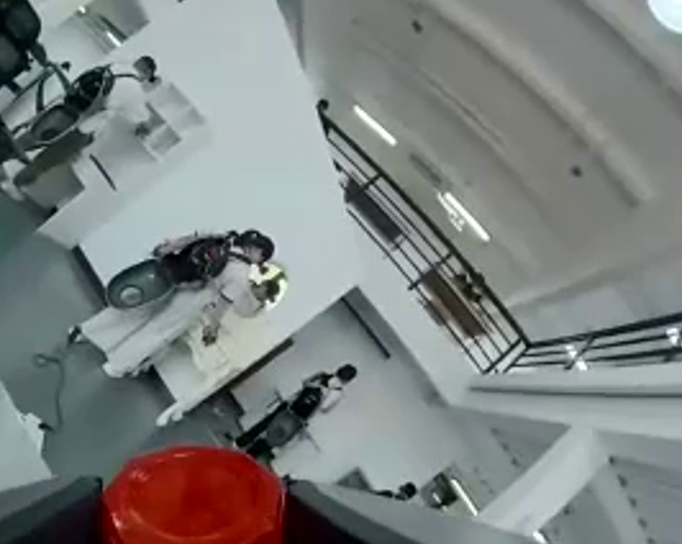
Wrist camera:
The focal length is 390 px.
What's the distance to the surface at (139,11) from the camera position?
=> Approx. 391.3 centimeters.
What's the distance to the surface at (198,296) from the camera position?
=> Approx. 234.0 centimeters.
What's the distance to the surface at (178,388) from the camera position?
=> Approx. 306.5 centimeters.
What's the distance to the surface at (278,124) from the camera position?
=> Approx. 375.3 centimeters.
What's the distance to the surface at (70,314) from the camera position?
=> Approx. 239.2 centimeters.
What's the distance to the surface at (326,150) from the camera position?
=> Approx. 373.5 centimeters.
